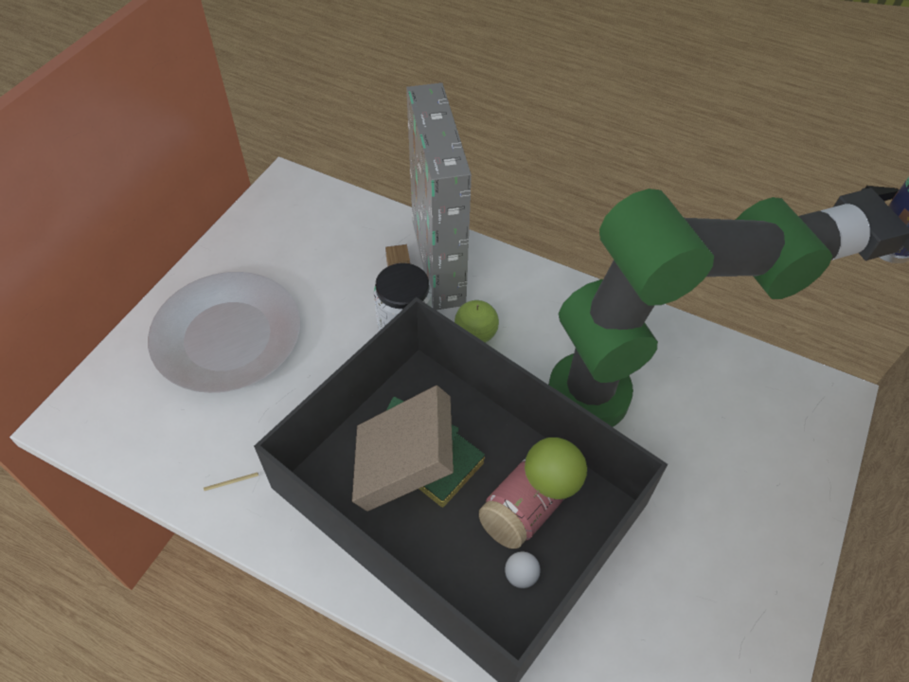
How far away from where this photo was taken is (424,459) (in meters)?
0.872

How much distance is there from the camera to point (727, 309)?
221.8 cm

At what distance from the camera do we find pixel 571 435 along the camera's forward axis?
1.033 m

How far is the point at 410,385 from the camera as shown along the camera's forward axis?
3.718 ft

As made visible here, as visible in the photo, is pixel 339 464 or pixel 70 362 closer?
pixel 339 464

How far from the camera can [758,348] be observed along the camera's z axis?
1.183 meters

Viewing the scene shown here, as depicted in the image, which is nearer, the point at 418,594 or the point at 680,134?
the point at 418,594

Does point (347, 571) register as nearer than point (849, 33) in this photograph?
Yes

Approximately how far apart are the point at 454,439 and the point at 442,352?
0.136 m

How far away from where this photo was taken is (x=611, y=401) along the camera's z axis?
42.68 inches

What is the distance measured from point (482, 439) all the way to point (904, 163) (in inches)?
87.11

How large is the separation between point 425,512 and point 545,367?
11.41 inches

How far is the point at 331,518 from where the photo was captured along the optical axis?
918 millimetres

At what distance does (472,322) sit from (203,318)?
418 mm

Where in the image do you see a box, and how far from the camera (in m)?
(439,193), 1.016 m

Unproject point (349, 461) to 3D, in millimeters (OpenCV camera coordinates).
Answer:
(-142, 164, 1060)

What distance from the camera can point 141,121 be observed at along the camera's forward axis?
1.215m

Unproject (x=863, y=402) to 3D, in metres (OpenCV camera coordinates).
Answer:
(0.592, 0.089, 1.129)
